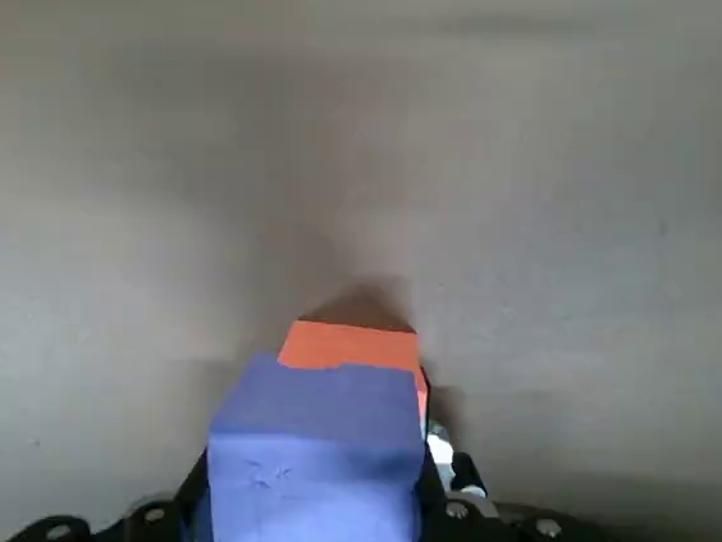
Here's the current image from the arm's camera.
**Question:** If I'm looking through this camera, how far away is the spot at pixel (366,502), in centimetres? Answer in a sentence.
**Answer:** The spot at pixel (366,502) has a depth from the camera of 12 centimetres.

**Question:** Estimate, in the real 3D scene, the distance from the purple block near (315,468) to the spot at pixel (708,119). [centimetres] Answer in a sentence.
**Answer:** The vector from the purple block near (315,468) to the spot at pixel (708,119) has a length of 20 centimetres.

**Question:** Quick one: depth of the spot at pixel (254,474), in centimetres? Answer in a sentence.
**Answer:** In this image, the depth of the spot at pixel (254,474) is roughly 12 centimetres.

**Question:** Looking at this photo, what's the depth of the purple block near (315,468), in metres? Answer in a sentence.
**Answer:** The distance between the lens and the purple block near (315,468) is 0.12 metres.

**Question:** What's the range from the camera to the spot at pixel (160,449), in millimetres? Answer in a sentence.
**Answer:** From the lens, the spot at pixel (160,449) is about 264 millimetres away.

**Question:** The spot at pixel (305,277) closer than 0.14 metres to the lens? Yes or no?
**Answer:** no

